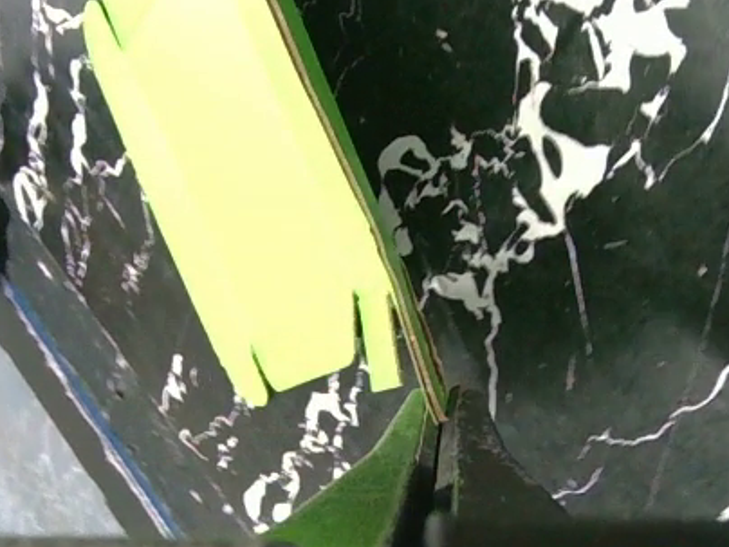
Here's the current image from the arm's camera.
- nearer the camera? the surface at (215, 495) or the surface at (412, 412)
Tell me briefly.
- Looks like the surface at (412, 412).
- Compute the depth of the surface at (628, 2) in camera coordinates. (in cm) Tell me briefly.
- Approximately 15.7 centimeters.
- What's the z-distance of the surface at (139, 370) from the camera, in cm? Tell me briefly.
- I'd estimate 38.5 centimeters.
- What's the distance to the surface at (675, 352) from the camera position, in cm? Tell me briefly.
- Roughly 17.0 centimeters.
